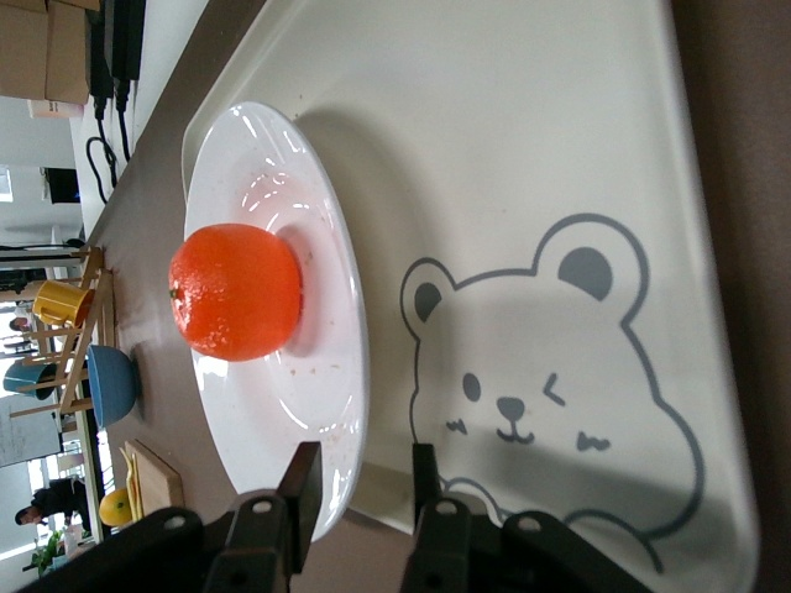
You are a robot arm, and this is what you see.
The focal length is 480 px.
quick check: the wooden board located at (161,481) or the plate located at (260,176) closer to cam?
the plate

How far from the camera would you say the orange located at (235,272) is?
23.7 cm

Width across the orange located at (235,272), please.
6.6 cm

